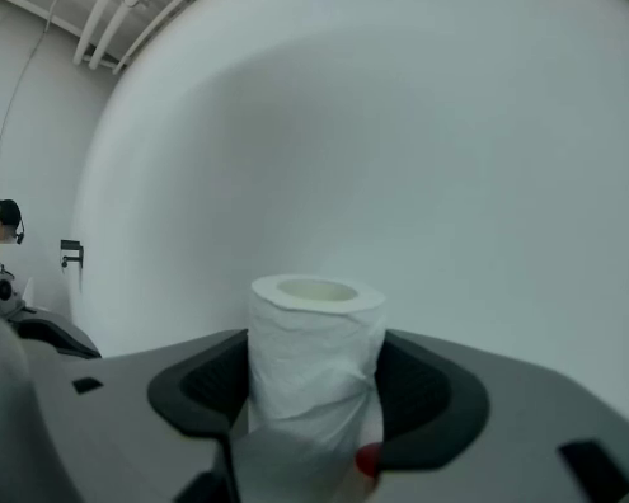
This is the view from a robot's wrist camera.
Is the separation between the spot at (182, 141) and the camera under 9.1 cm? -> no
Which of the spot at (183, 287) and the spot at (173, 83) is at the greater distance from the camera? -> spot at (173, 83)
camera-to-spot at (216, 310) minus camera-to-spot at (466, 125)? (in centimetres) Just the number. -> 7.6
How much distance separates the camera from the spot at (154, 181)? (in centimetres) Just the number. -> 23.4
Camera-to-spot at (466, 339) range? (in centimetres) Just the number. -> 10.1
